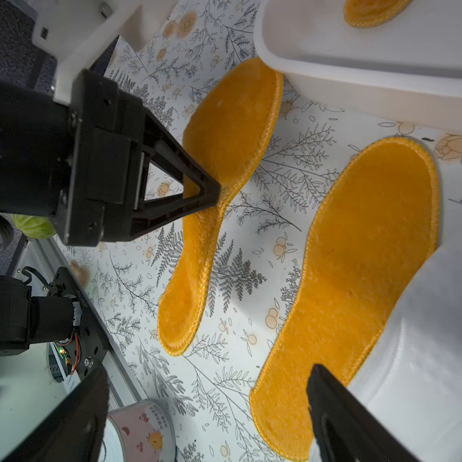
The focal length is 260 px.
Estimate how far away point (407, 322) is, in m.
0.167
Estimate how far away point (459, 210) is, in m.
0.169
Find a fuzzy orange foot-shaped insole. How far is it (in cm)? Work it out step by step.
Position in the image: (372, 236)
Edges: (256, 426), (424, 150)
Size in pixels = √((424 − 256)² + (426 − 150)²) = 323 px
Physical size ≈ 23.5 cm
Depth = focal length × physical size / size in pixels = 260 × 23.5 / 323 = 18.9 cm
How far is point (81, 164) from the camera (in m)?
0.098
